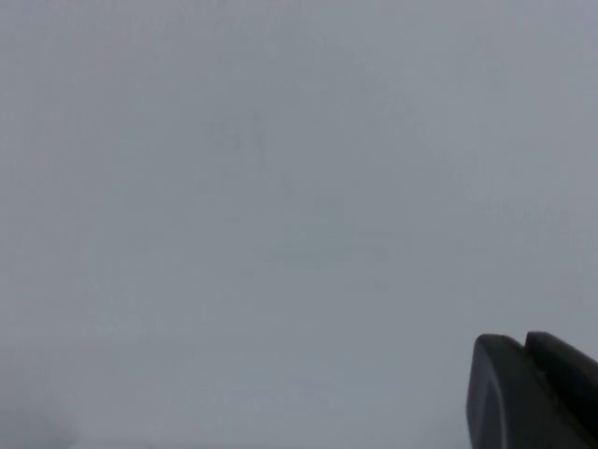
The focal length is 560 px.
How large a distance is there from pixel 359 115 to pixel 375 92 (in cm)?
1.8

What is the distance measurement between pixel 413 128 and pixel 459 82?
1.57 inches

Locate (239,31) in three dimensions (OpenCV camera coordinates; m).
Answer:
(-0.036, -0.130, 0.366)

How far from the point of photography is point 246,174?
390mm

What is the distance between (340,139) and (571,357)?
0.294 meters

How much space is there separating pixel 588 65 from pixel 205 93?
0.245m

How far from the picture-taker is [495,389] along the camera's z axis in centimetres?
9.4

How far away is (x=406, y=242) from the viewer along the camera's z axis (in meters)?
0.394

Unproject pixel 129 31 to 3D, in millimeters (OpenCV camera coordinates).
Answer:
(-108, -131, 370)

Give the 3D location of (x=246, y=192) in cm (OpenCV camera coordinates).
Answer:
(-3.4, -2.8, 39.4)

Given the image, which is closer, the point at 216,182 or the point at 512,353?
the point at 512,353

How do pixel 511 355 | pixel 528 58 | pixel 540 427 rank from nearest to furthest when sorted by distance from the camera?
1. pixel 540 427
2. pixel 511 355
3. pixel 528 58

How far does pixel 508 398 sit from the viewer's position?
0.086 meters

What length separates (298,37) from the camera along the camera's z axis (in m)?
0.364

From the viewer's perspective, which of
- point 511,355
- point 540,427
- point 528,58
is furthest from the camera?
point 528,58

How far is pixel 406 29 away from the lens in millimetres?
359

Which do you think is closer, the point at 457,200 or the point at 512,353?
the point at 512,353

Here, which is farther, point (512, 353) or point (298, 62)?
point (298, 62)

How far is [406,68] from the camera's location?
36.5 cm

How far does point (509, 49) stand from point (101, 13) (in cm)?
26.2

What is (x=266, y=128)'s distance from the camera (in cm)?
38.1

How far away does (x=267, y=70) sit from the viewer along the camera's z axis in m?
0.371

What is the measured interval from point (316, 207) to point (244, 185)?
52mm
